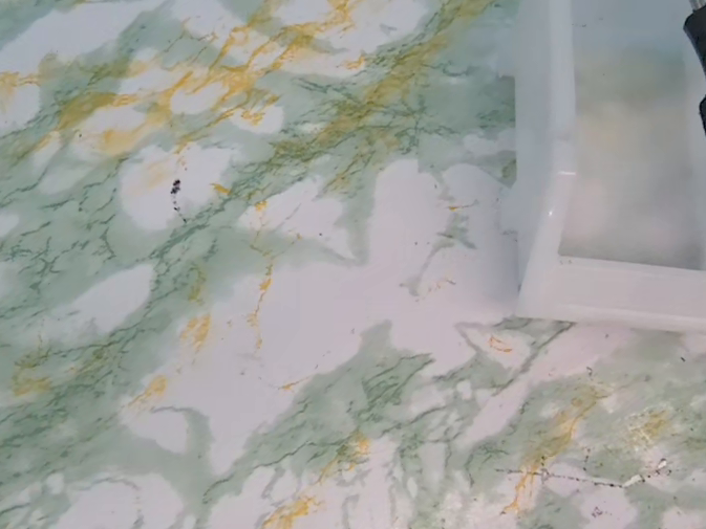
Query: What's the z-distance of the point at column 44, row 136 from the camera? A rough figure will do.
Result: ~36 centimeters.
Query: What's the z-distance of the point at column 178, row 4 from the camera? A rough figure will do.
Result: ~40 centimeters.
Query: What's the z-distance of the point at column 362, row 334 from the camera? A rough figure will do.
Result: ~34 centimeters.
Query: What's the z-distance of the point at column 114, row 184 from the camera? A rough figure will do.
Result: ~36 centimeters.
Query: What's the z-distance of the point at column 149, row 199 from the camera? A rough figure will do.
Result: ~36 centimeters.
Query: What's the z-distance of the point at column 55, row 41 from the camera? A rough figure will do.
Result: ~39 centimeters.
